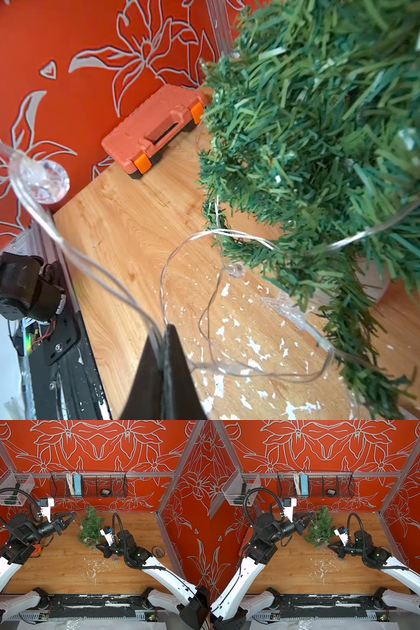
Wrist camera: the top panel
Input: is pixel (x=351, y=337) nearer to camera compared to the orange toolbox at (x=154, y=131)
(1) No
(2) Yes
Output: 2
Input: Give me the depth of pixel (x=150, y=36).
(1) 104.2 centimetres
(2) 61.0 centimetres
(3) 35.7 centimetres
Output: 2
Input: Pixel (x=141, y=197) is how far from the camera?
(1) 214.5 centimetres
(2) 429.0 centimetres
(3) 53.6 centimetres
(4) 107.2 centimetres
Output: 3
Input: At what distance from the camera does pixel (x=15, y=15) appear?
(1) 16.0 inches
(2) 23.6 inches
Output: 1
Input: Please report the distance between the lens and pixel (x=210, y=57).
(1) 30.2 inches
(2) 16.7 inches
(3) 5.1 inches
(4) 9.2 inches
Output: 1
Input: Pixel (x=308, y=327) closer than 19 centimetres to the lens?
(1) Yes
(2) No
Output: 2
